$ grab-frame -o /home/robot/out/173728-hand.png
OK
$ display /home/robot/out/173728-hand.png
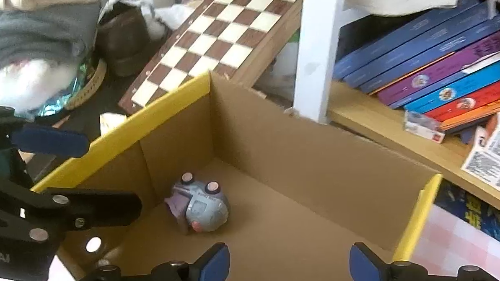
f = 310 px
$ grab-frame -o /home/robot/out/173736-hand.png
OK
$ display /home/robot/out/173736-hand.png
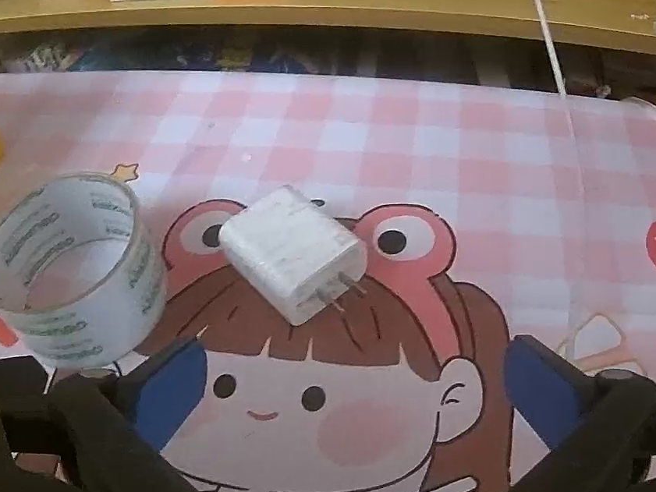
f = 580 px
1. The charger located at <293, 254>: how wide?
5.6 cm.
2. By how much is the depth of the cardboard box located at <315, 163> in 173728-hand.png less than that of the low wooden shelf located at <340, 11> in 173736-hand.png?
8.1 cm.
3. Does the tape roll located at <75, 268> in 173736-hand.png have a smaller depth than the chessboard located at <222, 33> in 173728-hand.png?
Yes.
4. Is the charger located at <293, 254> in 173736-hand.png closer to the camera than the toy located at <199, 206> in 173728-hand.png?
Yes.
